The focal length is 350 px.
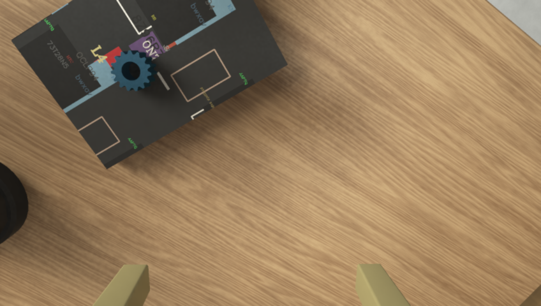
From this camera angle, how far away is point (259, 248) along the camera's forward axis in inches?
13.97

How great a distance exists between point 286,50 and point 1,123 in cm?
25.8

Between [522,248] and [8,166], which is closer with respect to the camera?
[8,166]

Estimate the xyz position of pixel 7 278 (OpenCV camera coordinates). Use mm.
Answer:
(-264, 126, 354)

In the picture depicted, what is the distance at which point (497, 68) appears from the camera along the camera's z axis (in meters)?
0.313

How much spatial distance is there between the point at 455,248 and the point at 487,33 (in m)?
0.210

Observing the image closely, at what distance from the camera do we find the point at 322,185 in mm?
338

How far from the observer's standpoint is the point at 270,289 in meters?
0.368

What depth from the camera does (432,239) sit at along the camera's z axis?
1.177 ft

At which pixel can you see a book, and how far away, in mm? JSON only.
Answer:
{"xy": [181, 49], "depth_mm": 283}

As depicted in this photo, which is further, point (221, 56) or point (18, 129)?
point (18, 129)

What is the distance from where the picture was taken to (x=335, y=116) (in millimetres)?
320

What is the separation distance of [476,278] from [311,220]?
19.1 centimetres

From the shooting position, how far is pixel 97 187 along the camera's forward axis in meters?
0.331

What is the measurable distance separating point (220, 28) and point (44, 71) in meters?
0.146

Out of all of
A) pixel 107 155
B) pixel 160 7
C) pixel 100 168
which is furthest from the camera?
pixel 100 168

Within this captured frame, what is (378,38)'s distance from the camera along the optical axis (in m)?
0.303

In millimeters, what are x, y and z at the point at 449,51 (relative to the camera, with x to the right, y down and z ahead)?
(156, -88, 308)

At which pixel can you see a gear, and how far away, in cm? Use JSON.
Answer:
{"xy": [125, 72], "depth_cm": 27.7}
